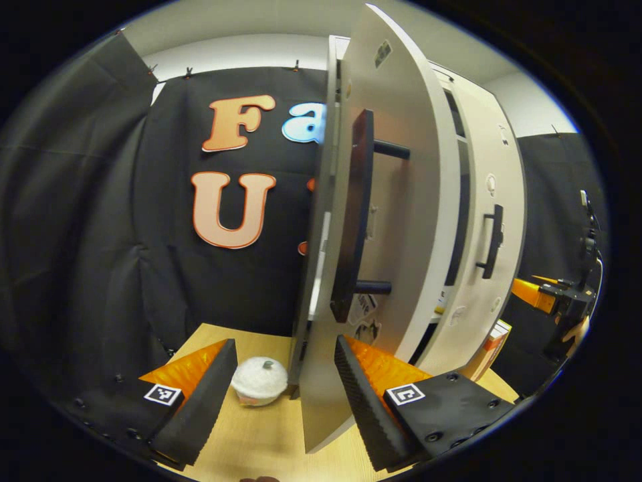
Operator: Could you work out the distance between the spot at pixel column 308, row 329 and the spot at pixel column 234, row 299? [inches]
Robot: 20.3 in
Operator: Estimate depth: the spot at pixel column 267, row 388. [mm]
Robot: 353 mm
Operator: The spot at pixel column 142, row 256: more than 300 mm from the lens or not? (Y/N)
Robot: Y
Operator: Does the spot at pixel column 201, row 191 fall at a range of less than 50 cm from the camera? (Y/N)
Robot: N
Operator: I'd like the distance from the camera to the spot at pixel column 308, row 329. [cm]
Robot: 37.4 cm
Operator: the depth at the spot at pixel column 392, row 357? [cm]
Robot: 10.9 cm
